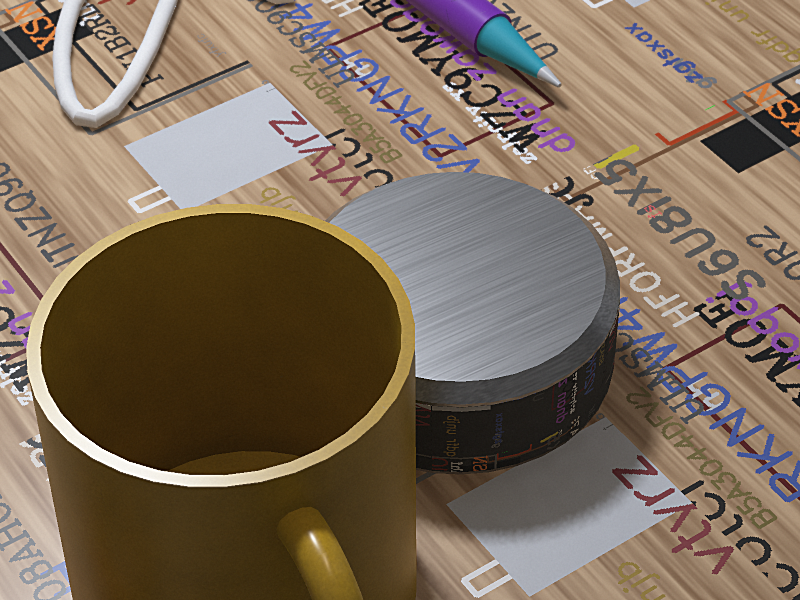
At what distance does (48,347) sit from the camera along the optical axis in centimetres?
47.1

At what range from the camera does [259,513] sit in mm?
442

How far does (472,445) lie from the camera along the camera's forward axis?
53.7cm

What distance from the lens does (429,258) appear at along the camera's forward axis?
1.824ft

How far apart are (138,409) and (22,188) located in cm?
12.9

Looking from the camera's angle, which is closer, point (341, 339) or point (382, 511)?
point (382, 511)

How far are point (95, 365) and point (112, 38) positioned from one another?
20.3cm

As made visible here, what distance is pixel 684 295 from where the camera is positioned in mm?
595

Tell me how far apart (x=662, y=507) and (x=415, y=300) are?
8.2 centimetres

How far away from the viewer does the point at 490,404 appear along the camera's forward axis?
527 mm

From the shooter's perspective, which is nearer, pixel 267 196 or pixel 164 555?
pixel 164 555

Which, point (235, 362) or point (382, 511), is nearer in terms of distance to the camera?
point (382, 511)

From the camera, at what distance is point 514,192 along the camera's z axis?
57.3 cm

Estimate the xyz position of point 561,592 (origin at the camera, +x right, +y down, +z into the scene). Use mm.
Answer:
(40, 72, 524)

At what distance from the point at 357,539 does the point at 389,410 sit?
3.4 centimetres

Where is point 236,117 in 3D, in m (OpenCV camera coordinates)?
(-0.050, -0.056, 0.649)

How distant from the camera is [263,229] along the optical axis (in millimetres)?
493

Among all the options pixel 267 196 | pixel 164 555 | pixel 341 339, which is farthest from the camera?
pixel 267 196

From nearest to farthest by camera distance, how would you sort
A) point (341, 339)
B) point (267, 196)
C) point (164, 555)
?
point (164, 555) < point (341, 339) < point (267, 196)

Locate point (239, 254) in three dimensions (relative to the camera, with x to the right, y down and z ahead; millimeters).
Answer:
(-38, -11, 500)

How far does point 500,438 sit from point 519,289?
1.56 inches

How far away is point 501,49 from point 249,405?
17.1cm

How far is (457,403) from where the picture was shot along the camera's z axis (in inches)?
20.70
